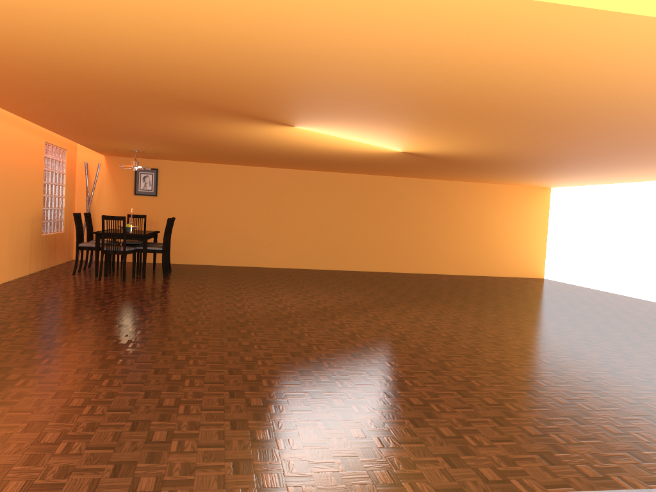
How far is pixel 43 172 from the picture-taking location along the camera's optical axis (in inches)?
295

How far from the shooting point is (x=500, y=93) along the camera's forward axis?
3.31 metres

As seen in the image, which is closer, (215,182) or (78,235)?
(78,235)

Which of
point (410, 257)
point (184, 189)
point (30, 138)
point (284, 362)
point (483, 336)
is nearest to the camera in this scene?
point (284, 362)

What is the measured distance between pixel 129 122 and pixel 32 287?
2.24 meters

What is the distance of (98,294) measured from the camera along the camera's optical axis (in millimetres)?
5892

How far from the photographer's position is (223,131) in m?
5.53

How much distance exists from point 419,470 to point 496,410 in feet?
2.97

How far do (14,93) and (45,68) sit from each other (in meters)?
1.10

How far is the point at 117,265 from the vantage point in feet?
27.1

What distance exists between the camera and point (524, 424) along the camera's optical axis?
2.74 metres

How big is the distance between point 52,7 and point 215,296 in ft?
13.9

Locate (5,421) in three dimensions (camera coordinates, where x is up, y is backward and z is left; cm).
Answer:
(-74, -241, 137)

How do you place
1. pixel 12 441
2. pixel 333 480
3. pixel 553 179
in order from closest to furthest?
pixel 333 480
pixel 12 441
pixel 553 179

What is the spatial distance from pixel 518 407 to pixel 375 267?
7188mm

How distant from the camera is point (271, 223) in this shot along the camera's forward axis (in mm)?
9780

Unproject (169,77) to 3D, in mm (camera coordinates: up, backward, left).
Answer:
(1002, -3385, 945)

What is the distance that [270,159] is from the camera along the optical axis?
8.17m

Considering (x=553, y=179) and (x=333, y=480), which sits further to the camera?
(x=553, y=179)

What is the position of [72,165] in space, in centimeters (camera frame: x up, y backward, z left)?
(126, -889, 401)

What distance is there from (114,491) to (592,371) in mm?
3192

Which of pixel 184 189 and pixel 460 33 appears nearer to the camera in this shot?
pixel 460 33

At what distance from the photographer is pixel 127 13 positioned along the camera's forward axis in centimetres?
228
